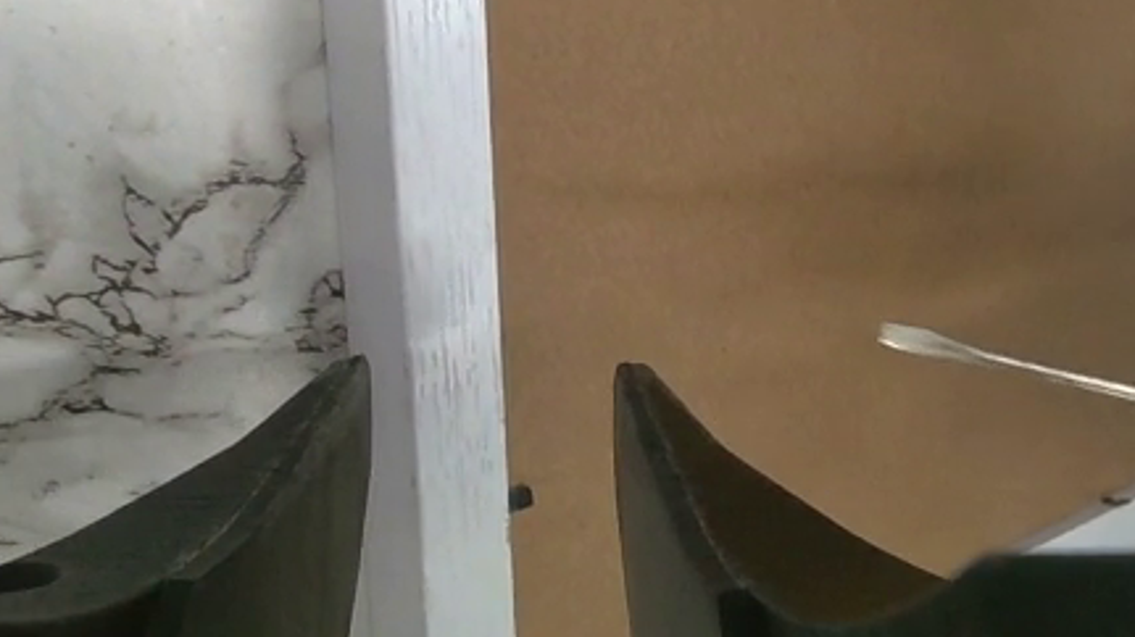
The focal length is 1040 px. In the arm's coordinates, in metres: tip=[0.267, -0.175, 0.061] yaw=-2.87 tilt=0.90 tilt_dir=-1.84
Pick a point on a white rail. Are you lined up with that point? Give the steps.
White rail: pixel (404, 85)
Spot straight below the gripper: (416, 352)
Offset right in the image ≈ -0.002 m
Offset up in the image ≈ 0.043 m
Image right, in the arm's axes = (cos(yaw), sin(yaw)) = (cos(-2.87), sin(-2.87)) = (-0.963, -0.268)
Image up, in the arm's axes = (-sin(yaw), cos(yaw)) = (0.268, -0.963)
Move = offset right · image right + offset up · image up = -0.002 · (-0.963, -0.268) + 0.043 · (0.268, -0.963) = (0.013, -0.041) m
New position = tip + move = (0.267, -0.175) + (0.013, -0.041) = (0.280, -0.216) m
Length of the move = √(0.013² + (-0.041)²) = 0.043 m
Lined up (within 0.02 m)? 0.043 ≥ 0.02, so no
